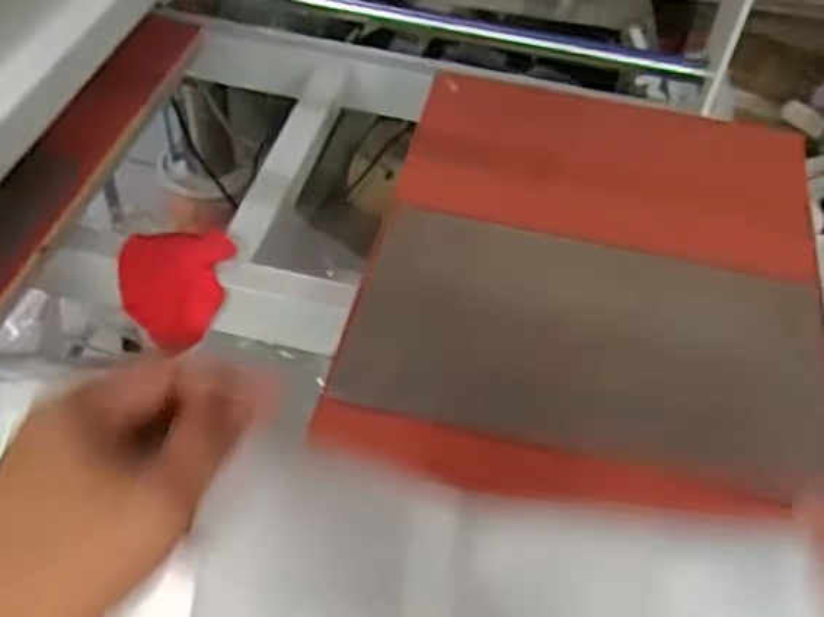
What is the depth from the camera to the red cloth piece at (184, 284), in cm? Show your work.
Opposite edges: (175, 232), (175, 354)
Actual size across the line of sight: about 12.5 cm
Size in the image = 354 - 232 = 122 px
Focal length: about 860 px
Distance from the camera = focal length * actual size / size in the image = 860 * 12.5 / 122 = 88.1 cm
